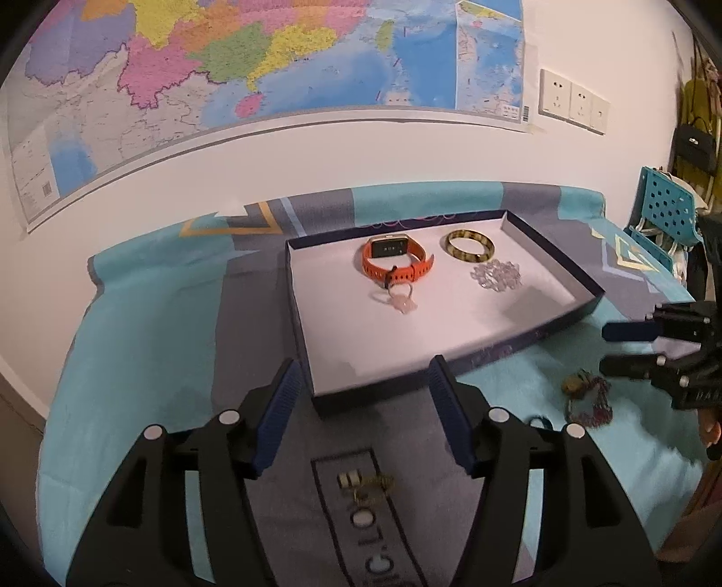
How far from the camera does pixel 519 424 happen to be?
67 millimetres

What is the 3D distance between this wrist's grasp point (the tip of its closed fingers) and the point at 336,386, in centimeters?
6.7

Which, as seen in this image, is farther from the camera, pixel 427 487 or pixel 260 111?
pixel 260 111

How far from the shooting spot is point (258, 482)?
0.432 feet

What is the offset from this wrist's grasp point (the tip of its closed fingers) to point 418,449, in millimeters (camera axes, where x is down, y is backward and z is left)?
(64, -21, -35)

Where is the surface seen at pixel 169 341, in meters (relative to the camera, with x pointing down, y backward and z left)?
(0.048, -0.214, 0.183)

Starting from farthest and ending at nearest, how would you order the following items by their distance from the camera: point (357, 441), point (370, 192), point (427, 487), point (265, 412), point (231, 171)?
point (370, 192) → point (231, 171) → point (357, 441) → point (427, 487) → point (265, 412)

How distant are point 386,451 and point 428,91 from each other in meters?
0.403

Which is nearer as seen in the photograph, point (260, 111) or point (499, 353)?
point (499, 353)

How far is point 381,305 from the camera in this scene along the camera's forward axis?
0.247m

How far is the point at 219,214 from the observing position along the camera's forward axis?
12.69 inches

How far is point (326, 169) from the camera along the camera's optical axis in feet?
1.107

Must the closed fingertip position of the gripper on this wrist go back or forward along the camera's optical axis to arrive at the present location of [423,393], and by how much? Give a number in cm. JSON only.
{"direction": "forward", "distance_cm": 5.1}

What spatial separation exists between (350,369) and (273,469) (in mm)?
91

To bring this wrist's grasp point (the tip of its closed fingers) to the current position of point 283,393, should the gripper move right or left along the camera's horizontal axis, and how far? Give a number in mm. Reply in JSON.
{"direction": "left", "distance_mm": 29}

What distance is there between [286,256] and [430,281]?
0.144m

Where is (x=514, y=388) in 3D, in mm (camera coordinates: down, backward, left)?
(73, -178, -114)

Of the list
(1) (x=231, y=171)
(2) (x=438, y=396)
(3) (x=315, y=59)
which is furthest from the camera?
(1) (x=231, y=171)

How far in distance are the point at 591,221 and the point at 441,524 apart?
569mm

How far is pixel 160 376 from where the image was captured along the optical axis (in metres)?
0.184

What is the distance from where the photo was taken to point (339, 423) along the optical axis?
0.547 ft

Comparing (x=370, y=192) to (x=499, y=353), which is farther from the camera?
(x=370, y=192)

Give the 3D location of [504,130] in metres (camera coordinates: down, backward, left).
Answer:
(-0.259, -0.350, -0.228)

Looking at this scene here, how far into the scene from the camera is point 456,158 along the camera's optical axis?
0.366m

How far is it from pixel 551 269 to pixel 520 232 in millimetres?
71

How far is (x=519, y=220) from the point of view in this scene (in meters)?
0.321

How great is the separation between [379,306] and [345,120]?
23.9 centimetres
